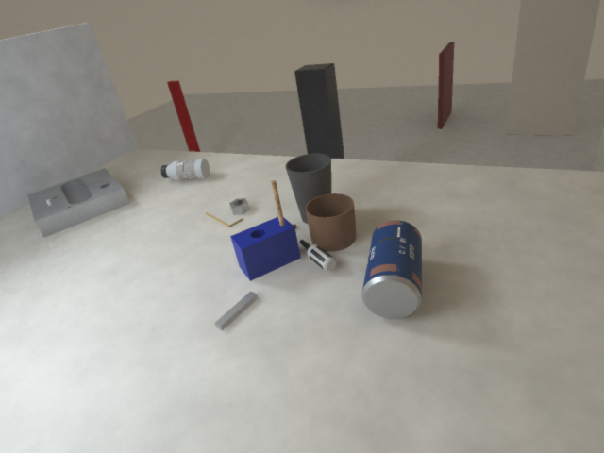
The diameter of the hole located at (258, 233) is 21 millimeters.
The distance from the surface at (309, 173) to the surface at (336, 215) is 85 millimeters.
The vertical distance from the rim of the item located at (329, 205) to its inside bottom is 57 millimeters.
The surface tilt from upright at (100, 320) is 90 deg.
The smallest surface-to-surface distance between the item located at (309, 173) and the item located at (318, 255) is 62 millimeters.
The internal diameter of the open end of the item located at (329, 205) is 69 millimeters.
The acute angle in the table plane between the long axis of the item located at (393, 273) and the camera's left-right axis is 76 deg.
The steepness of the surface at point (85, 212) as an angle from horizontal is 90 deg.
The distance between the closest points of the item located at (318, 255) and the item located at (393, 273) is 51 millimeters.
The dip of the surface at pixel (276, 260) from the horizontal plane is 90 deg.
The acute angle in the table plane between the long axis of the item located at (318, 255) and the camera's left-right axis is 59 deg.
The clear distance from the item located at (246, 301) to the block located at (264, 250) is 32 millimeters.
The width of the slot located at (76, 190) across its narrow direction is 47 millimeters.
